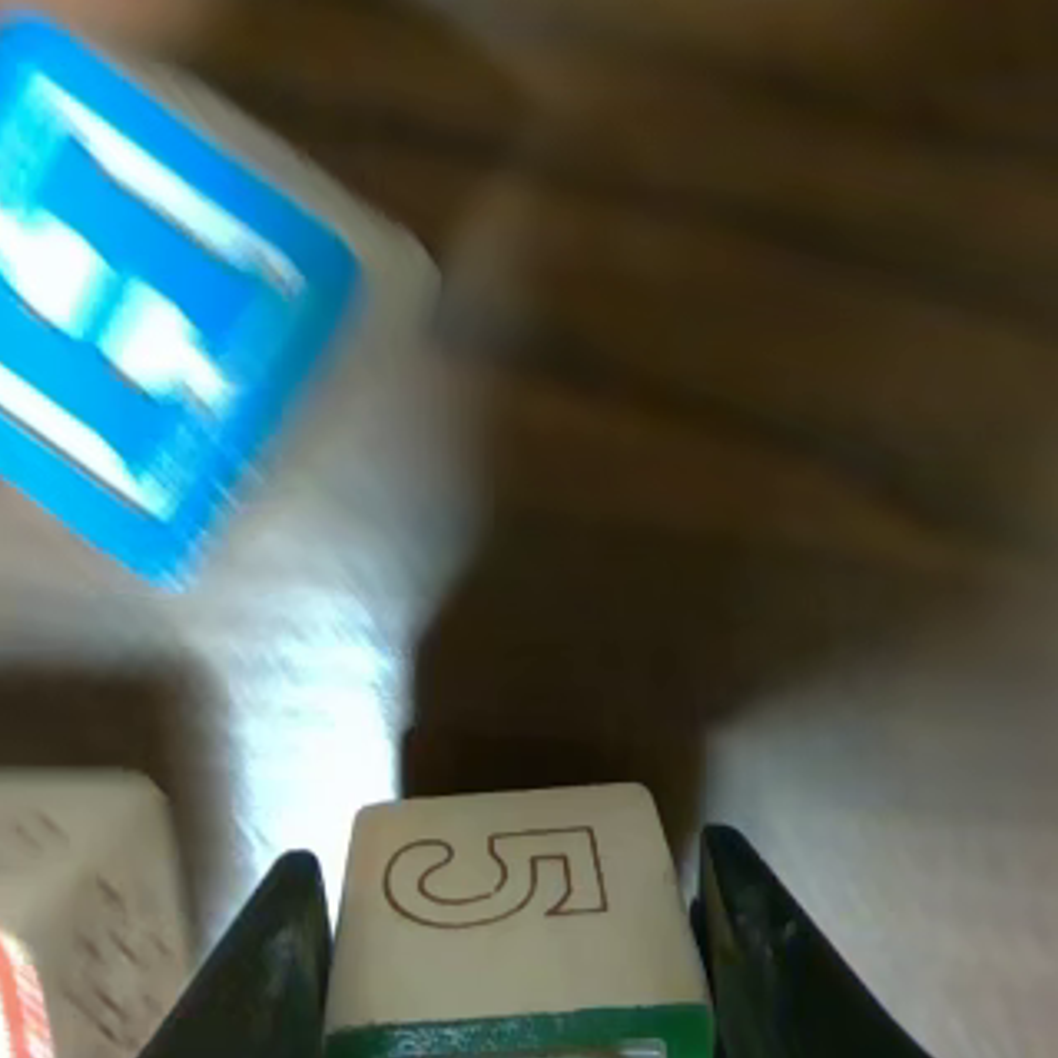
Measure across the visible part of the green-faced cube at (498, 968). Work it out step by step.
Real span ≈ 2.9 cm
Endpoints: (333, 968), (698, 968)
Span in pixels = 698 − 333 = 365 px
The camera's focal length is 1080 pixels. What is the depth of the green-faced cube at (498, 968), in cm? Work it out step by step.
Depth = focal length × real span ÷ span in pixels = 1080 × 2.9 ÷ 365 = 8.6 cm
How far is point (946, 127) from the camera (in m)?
0.095
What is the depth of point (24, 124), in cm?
7.5
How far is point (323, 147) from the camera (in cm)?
10.2
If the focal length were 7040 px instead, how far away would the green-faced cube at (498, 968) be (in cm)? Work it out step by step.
Depth = focal length × real span ÷ span in pixels = 7040 × 2.9 ÷ 365 = 55.9 cm
